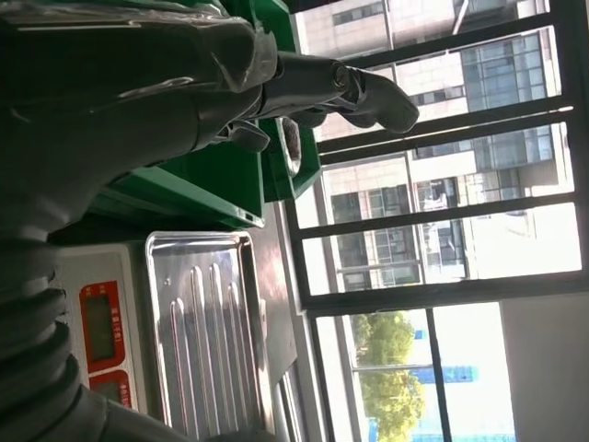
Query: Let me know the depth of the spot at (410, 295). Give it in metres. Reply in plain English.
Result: 2.30 metres, roughly.
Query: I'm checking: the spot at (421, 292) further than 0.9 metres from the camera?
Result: Yes.
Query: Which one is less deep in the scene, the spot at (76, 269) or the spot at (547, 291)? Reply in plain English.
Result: The spot at (76, 269), it seems.
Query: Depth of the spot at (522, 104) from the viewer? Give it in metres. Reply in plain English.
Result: 1.98 metres, roughly.
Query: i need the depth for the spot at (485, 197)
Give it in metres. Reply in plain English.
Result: I'd estimate 2.09 metres.
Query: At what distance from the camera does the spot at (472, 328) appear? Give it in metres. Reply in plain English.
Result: About 2.20 metres from the camera.
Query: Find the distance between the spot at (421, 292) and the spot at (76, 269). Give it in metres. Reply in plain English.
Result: The distance is about 2.19 metres.
